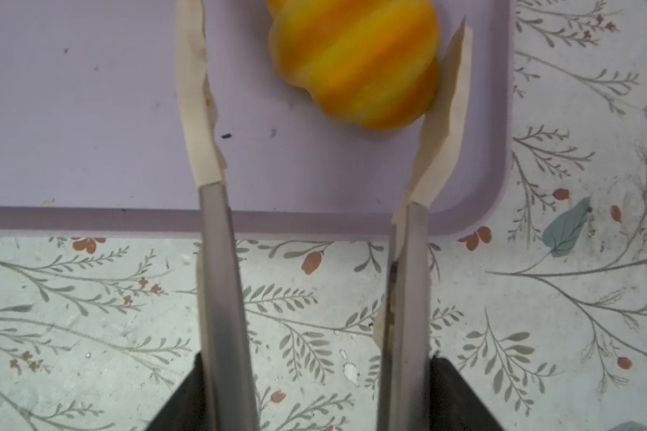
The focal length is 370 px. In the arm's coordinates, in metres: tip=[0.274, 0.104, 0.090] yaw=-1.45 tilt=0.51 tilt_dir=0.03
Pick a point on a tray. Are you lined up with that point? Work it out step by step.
Tray: pixel (34, 80)
Going straight down, the gripper lands at: (313, 292)
Error right in the image ≈ -0.123 m
Error up in the image ≈ 0.091 m
Image right, in the arm's axes = (cos(yaw), sin(yaw)) = (cos(-1.45), sin(-1.45)) = (0.121, -0.993)
Image up, in the arm's axes = (-sin(yaw), cos(yaw)) = (0.993, 0.121)
Move = error right × image right + error up × image up = -0.123 × (0.121, -0.993) + 0.091 × (0.993, 0.121) = (0.075, 0.133) m
New position = tip + move = (0.274, 0.104) + (0.075, 0.133) = (0.349, 0.237) m
Length of the move = √(0.075² + 0.133²) = 0.153 m
Lined up (within 0.02 m)? 0.153 ≥ 0.02, so no
